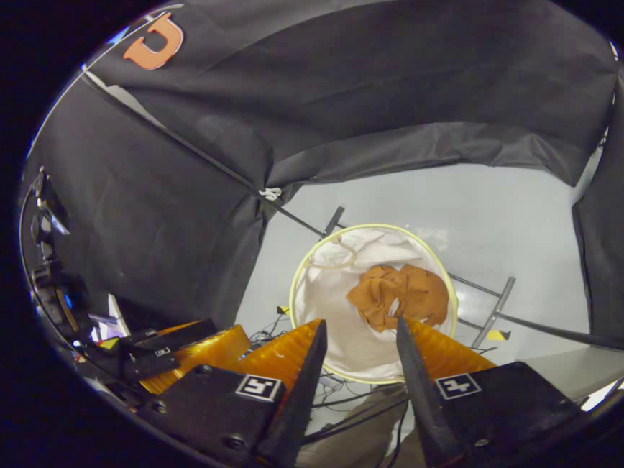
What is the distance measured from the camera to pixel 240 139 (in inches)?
37.88

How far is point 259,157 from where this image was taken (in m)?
1.12

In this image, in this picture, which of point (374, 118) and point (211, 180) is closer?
point (374, 118)

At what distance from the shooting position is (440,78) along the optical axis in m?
0.51

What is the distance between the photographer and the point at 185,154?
923 millimetres

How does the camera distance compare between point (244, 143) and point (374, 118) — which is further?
point (244, 143)

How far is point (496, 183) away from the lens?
776 millimetres

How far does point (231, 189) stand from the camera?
1197 mm

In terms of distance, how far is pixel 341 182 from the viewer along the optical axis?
4.163ft

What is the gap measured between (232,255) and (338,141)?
0.90m

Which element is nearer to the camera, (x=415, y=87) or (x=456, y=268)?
(x=415, y=87)

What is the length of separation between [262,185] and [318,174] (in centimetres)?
38.8

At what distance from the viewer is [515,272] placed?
0.65 metres

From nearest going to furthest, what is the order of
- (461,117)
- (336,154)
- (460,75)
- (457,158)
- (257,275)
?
(460,75)
(461,117)
(457,158)
(336,154)
(257,275)

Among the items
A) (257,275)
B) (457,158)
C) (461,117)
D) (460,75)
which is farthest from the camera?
(257,275)

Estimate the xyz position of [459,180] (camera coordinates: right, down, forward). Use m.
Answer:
(0.677, -0.291, 0.890)

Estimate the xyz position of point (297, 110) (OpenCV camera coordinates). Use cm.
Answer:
(-7.7, -53.4, 77.5)

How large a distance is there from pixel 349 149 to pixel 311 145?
0.18 m

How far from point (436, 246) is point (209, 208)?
3.656 feet

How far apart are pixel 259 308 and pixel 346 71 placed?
4.335ft

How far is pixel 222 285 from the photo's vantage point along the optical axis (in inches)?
49.82

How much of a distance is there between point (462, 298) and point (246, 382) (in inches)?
38.47

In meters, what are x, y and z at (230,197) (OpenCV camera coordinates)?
(-0.455, -0.222, 1.206)
